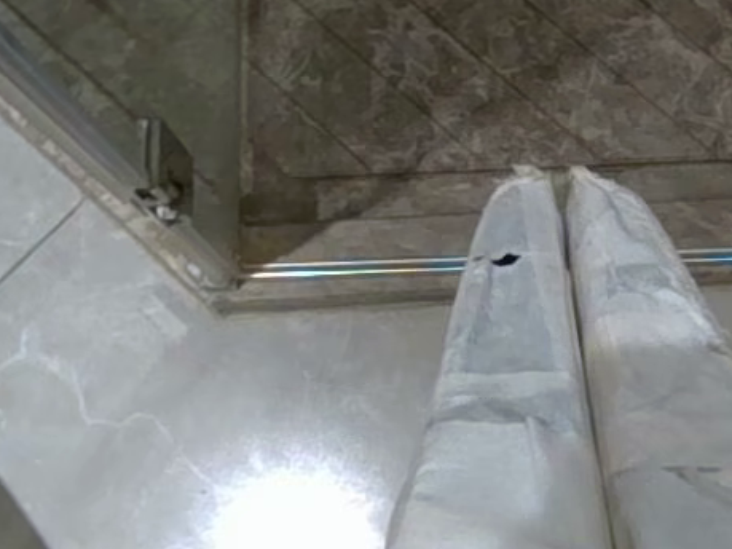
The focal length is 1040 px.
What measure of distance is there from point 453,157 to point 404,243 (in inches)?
4.10

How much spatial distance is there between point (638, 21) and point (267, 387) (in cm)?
52.7

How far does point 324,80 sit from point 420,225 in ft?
0.625

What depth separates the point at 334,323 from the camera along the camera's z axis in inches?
40.33

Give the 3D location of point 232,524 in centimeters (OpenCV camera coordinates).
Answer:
(-12.2, 23.3, 99.1)

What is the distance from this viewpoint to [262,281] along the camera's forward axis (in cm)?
99.5

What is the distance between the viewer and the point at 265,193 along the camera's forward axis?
105.0 cm

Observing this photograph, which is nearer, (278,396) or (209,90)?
(209,90)

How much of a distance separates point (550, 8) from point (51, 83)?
2.079 ft

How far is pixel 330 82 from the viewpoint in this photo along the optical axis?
106.8cm

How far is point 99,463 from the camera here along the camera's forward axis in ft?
3.344

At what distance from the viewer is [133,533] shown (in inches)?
39.35

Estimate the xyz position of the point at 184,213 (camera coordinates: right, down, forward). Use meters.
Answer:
(-0.133, -0.046, 0.789)

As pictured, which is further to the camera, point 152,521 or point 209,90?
point 152,521

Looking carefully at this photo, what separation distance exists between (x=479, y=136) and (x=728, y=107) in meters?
0.253

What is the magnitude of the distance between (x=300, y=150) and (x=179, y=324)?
0.687 ft

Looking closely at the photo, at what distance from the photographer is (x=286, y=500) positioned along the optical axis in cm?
98.9

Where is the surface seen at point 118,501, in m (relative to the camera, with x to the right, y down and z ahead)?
(-0.230, 0.214, 1.009)

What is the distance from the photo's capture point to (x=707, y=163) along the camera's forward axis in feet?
3.292

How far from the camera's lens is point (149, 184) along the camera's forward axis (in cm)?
72.4
